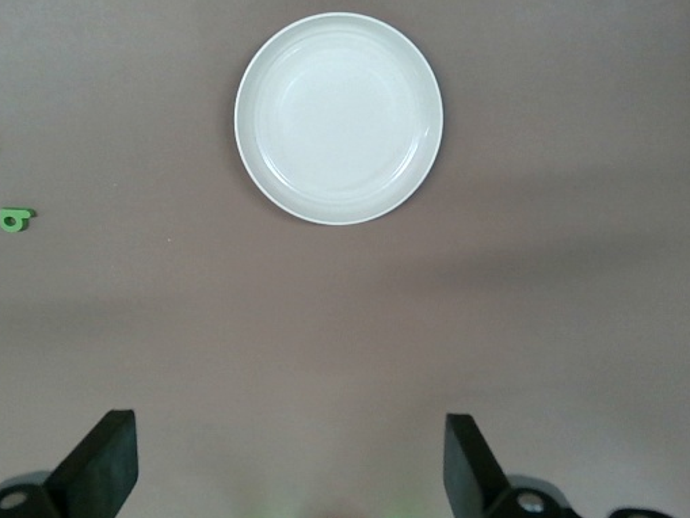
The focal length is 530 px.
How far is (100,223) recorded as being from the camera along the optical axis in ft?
1.748

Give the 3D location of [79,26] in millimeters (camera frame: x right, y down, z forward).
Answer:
(-248, -217, 469)

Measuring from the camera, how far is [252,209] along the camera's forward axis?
538mm

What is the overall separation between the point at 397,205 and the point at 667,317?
0.346m

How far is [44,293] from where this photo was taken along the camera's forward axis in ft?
1.820

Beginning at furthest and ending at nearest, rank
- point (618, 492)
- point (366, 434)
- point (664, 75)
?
point (618, 492) > point (366, 434) > point (664, 75)

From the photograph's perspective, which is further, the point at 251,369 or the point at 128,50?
the point at 251,369

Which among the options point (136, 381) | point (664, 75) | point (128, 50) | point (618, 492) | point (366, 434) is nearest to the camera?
point (128, 50)

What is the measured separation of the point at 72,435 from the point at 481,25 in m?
0.637

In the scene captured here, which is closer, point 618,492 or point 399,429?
point 399,429

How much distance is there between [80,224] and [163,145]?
4.83 inches

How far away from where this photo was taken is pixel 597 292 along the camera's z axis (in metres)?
0.592

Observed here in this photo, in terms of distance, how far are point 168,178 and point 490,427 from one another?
0.469 metres

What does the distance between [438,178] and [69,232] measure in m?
0.386

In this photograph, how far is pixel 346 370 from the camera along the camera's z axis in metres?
0.607

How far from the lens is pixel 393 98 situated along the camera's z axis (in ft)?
1.651

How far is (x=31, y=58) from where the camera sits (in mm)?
476

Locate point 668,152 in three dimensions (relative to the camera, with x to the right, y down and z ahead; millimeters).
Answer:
(335, -110, 544)

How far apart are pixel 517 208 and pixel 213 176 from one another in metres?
0.316

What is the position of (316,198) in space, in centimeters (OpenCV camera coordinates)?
(-2.9, -6.1, 53.0)

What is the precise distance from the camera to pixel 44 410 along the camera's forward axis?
1.974 feet

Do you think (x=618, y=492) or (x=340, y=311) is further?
(x=618, y=492)

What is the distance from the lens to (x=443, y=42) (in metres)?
0.495
